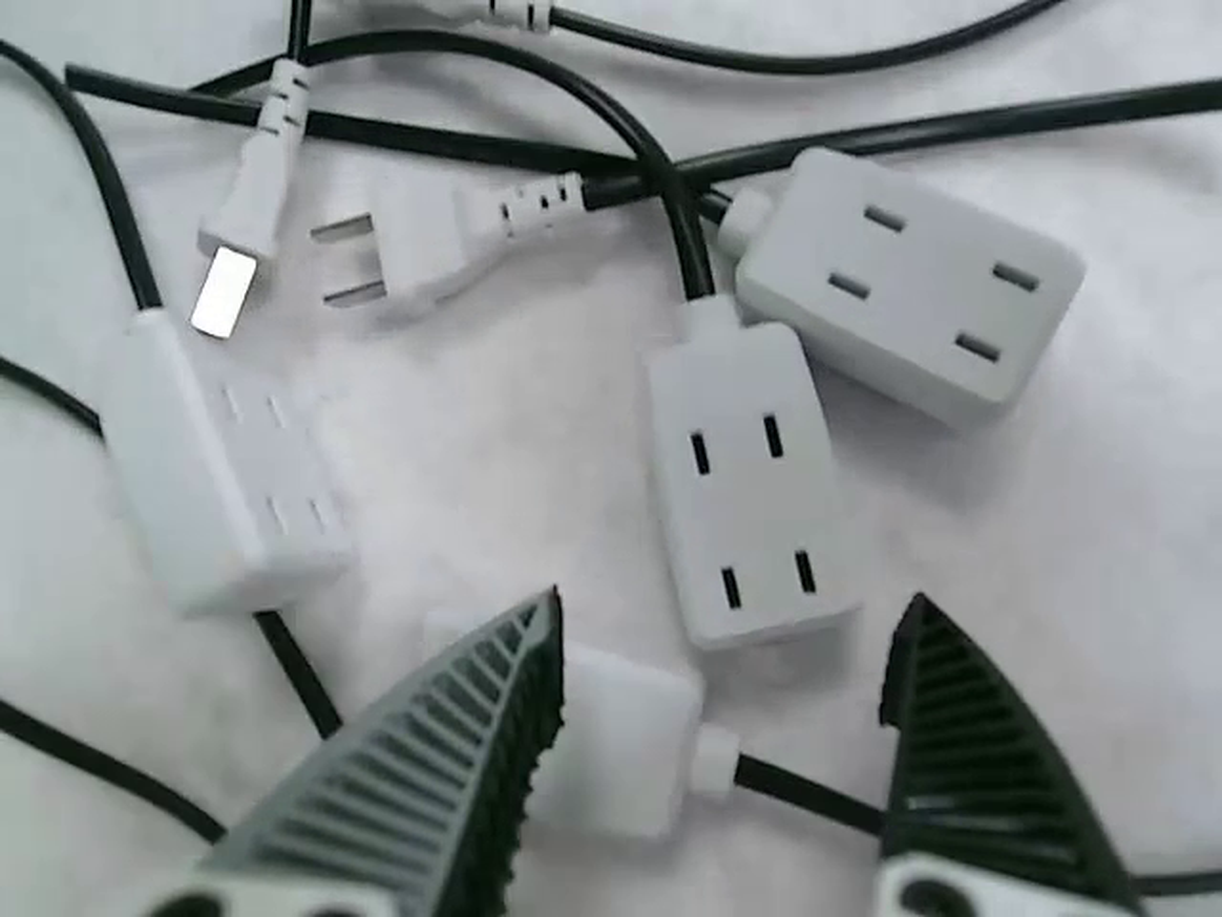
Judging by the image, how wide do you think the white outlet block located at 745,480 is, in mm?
approx. 27 millimetres
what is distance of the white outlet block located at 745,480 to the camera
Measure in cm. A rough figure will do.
approx. 14 centimetres
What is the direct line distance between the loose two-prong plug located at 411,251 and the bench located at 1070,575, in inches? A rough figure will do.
approx. 5 inches
